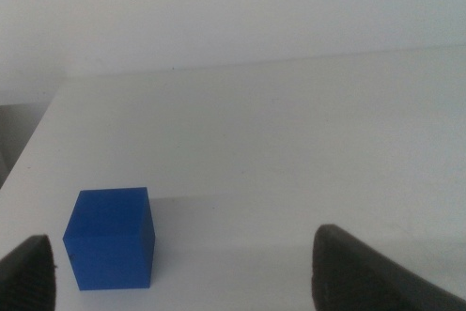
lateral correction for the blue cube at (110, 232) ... Left
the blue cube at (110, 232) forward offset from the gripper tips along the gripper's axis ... 12 centimetres
